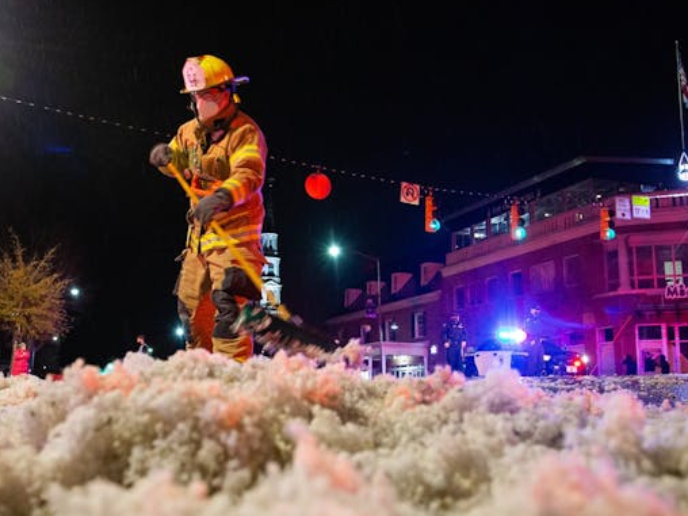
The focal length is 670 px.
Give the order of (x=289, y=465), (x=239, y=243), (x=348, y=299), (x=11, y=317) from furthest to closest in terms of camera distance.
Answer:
(x=348, y=299)
(x=11, y=317)
(x=239, y=243)
(x=289, y=465)

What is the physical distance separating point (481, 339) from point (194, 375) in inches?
1620

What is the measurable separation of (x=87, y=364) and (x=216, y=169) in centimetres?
284

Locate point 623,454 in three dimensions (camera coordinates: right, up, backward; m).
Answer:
(0.87, -0.61, -2.10)

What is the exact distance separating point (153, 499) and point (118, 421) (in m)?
0.75

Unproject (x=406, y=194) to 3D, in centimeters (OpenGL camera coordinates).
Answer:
(231, 233, -2467)

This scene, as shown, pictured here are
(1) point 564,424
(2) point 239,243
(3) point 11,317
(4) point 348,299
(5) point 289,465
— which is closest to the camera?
(5) point 289,465

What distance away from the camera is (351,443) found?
2.32 meters

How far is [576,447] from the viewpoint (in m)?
2.24

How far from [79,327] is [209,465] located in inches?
2575

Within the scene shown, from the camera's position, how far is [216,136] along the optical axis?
545 centimetres

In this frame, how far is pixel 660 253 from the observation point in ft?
116

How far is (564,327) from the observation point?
38289mm

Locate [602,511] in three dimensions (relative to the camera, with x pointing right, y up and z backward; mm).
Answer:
(518, -508, -1350)

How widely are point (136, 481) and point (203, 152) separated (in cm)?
382

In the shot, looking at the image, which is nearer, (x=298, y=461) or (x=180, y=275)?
(x=298, y=461)

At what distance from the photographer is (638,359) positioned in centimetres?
3440

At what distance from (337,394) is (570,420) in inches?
36.5

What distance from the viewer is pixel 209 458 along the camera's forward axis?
200cm

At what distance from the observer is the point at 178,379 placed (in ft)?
9.40

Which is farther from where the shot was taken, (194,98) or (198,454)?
(194,98)

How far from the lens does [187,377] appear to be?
306cm

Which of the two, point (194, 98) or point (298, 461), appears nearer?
point (298, 461)
